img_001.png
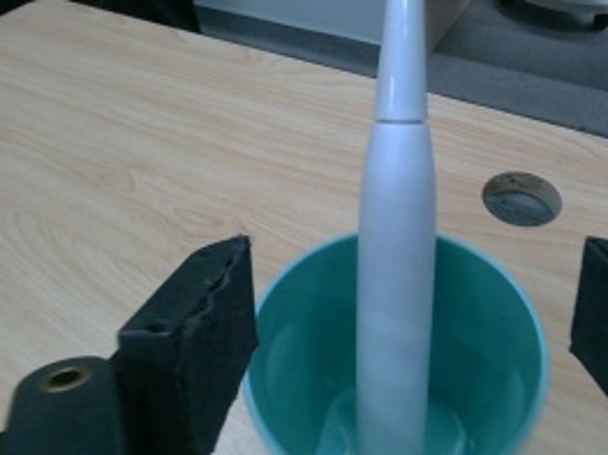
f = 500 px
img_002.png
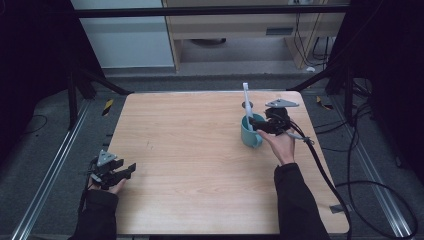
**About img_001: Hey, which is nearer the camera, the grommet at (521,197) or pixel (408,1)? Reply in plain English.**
Should be pixel (408,1).

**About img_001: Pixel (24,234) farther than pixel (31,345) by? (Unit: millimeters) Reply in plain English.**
That's about 57 mm.

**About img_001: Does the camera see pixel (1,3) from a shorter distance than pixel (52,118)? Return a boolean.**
false

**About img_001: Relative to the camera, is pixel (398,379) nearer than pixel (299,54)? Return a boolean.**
true

